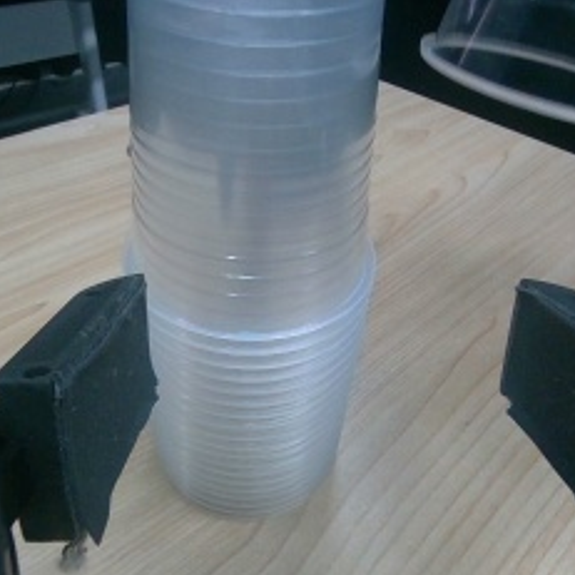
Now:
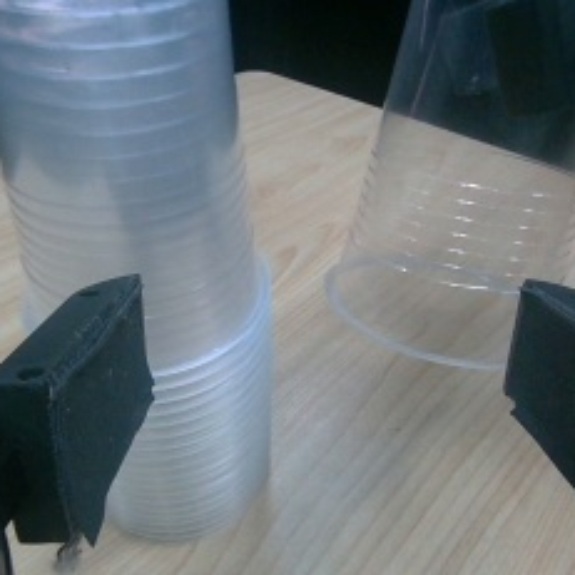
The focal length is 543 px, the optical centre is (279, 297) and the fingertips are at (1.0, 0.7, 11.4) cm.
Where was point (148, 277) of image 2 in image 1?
[257, 238]
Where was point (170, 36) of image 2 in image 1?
[328, 9]
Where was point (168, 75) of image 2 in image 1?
[320, 46]
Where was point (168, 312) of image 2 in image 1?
[277, 274]
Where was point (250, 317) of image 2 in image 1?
[351, 296]
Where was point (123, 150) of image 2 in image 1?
[257, 120]
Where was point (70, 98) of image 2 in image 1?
[217, 63]
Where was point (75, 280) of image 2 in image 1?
[183, 240]
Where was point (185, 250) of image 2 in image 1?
[300, 214]
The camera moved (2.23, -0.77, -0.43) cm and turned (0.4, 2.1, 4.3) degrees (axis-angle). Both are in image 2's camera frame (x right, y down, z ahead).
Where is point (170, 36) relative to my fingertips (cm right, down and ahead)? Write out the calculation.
In image 1: (328, 9)
Lens distortion: small
Without the rotation = (328, 9) rotated by (-0.4, -2.1, -4.3) degrees = (286, 12)
Shift in x = 286 − 170 = 116 px
Pixels from centre = 286 − 279 = 7 px
Depth = (focal length × move right − pixels from centre × move ahead) ÷ shift = (543 × 2.23 − 7 × (-0.43)) ÷ 116 = (1210.89 − (-3.01)) ÷ 116 = 1213.9 ÷ 116 = 10.5 cm
Right of the camera = (x − centre x) × depth ÷ focal length = (170 − 279) × 10.5 ÷ 543 = -2.1 cm
Down from the camera = (y − centre y) × depth ÷ focal length = (36 − 297) × 10.5 ÷ 543 = -5.0 cm
From the fingertips = (right, down, depth) − fingertips = (-2.1, -5.0, 10.5) − (1.0, 0.7, 11.4) = (-3.1, -5.7, -0.9) cm
Between the fingers? no
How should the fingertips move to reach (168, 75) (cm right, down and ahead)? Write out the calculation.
In image 1: (320, 46)
Lens distortion: small
Without the rotation = (320, 46) rotated by (-0.4, -2.1, -4.3) degrees = (281, 49)
Shift in x = 281 − 168 = 113 px
Pixels from centre = 281 − 279 = 2 px
Depth = (focal length × move right − pixels from centre × move ahead) ÷ shift = (543 × 2.23 − 2 × (-0.43)) ÷ 113 = (1210.89 − (-0.86)) ÷ 113 = 1211.75 ÷ 113 = 10.7 cm
Right of the camera = (x − centre x) × depth ÷ focal length = (168 − 279) × 10.7 ÷ 543 = -2.2 cm
Down from the camera = (y − centre y) × depth ÷ focal length = (75 − 297) × 10.7 ÷ 543 = -4.4 cm
From the fingertips = (right, down, depth) − fingertips = (-2.2, -4.4, 10.7) − (1.0, 0.7, 11.4) = (-3.2, -5.1, -0.7) cm
Between the fingers? no
